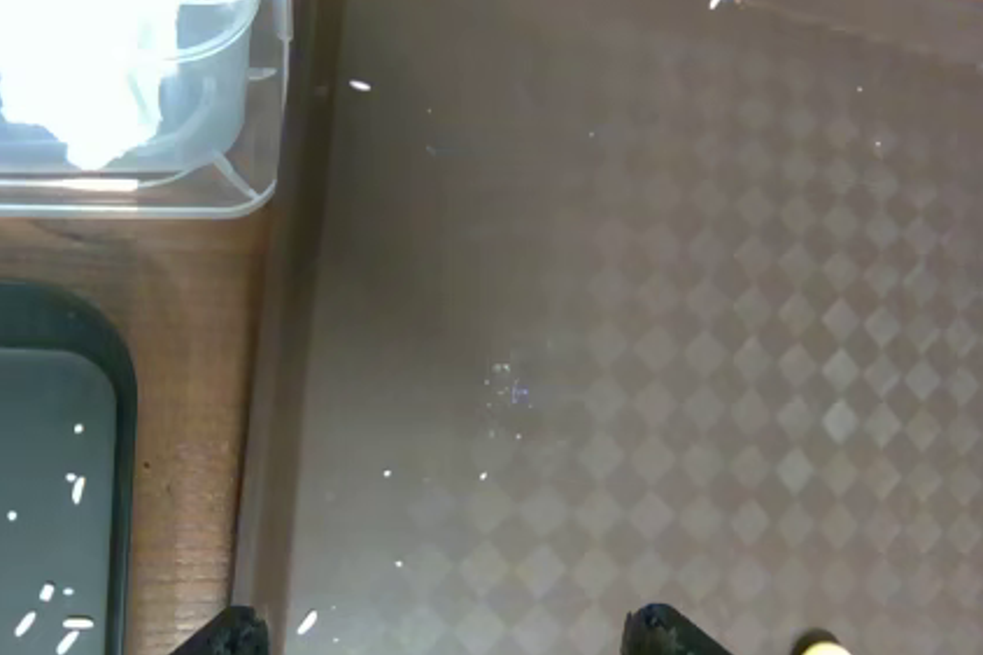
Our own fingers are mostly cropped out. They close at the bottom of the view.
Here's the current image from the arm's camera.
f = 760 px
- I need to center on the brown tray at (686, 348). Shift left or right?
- Right
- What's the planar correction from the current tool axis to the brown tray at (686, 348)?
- 0.08 m right, then 0.03 m down
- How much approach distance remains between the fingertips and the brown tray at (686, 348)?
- 0.15 m
